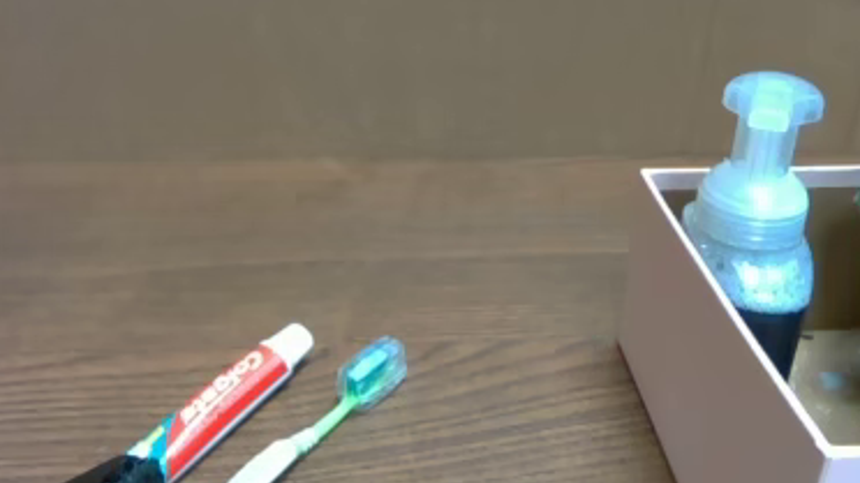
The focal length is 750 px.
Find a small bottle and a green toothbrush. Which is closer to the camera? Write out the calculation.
Small bottle: pixel (745, 213), depth ≈ 27.8 cm
Green toothbrush: pixel (371, 373), depth ≈ 35.1 cm
Comparison: 27.8 < 35.1
Answer: small bottle
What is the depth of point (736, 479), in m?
0.253
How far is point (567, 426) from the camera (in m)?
0.352
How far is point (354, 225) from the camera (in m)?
0.514
